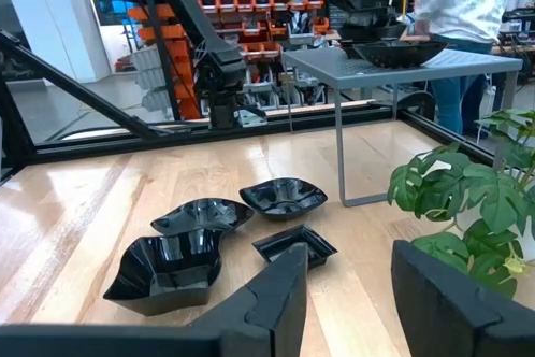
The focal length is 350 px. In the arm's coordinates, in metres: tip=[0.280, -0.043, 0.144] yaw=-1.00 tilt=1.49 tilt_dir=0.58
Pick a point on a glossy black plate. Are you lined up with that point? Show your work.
Glossy black plate: at (169, 270)
Spot straight below the gripper: below the image
Offset right in the image: about -0.159 m
Offset up in the image: about 0.177 m
Image right, in the arm's axes = (cos(yaw), sin(yaw)) = (cos(-1.00), sin(-1.00)) = (0.540, -0.841)
Image up, in the arm's axes = (-sin(yaw), cos(yaw)) = (0.841, 0.540)
Move = offset right * image right + offset up * image up = -0.159 * (0.540, -0.841) + 0.177 * (0.841, 0.540) = (0.063, 0.229) m
New position = tip + move = (0.280, -0.043) + (0.063, 0.229) = (0.343, 0.186) m
Length of the move = sqrt(0.063^2 + 0.229^2) = 0.238 m
Lined up (within 0.02 m)? 0.238 >= 0.02, so no
